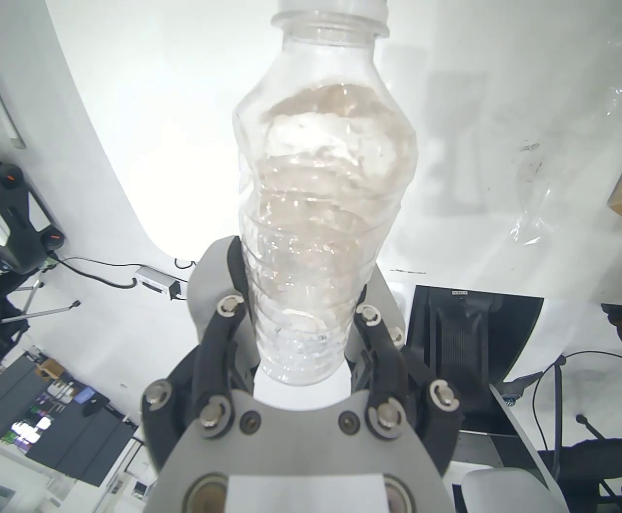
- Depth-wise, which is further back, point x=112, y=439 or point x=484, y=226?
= point x=112, y=439
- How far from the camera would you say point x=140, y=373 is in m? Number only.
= 2.70
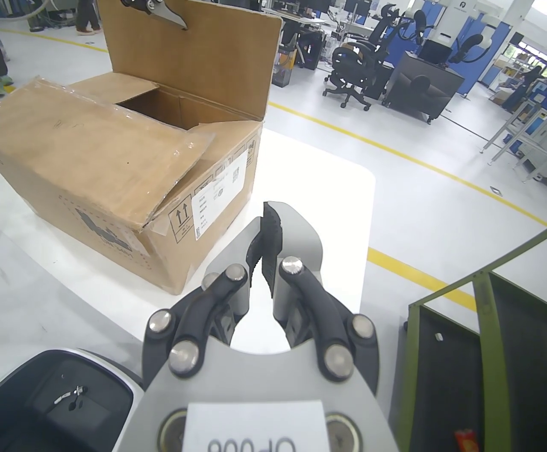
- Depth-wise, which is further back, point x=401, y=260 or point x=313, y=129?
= point x=313, y=129
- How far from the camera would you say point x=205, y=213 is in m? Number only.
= 0.26
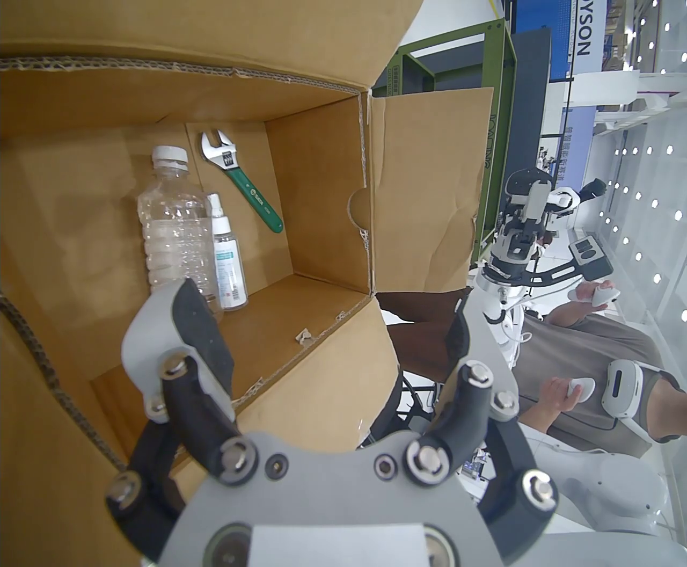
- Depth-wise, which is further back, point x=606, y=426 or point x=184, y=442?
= point x=606, y=426
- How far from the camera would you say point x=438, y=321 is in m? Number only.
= 0.97
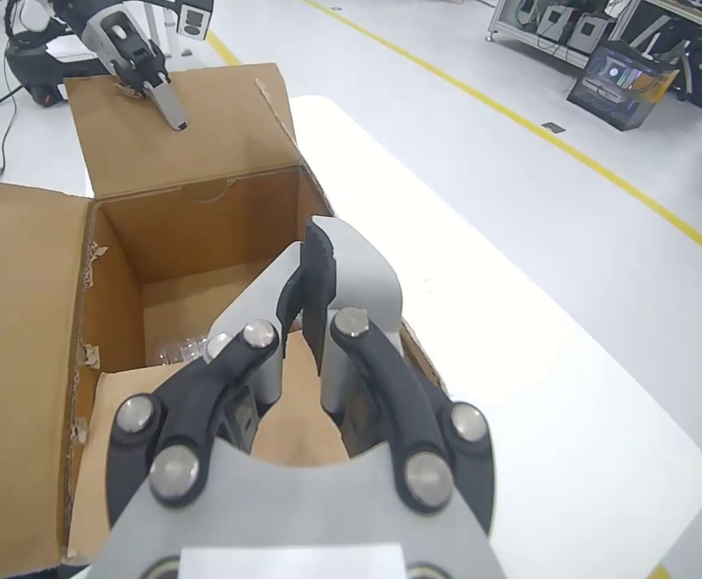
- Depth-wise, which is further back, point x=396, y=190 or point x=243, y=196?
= point x=396, y=190
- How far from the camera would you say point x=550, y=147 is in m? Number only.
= 2.03
